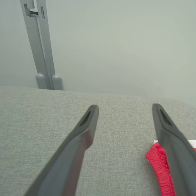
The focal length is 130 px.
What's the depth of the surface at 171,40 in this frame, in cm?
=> ~50.7 cm
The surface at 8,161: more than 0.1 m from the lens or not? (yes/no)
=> yes
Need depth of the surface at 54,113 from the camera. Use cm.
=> ~29.7 cm
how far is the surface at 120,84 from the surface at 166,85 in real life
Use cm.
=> ~24.8 cm
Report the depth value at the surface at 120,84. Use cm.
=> ~66.3 cm
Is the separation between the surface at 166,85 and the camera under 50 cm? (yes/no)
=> no
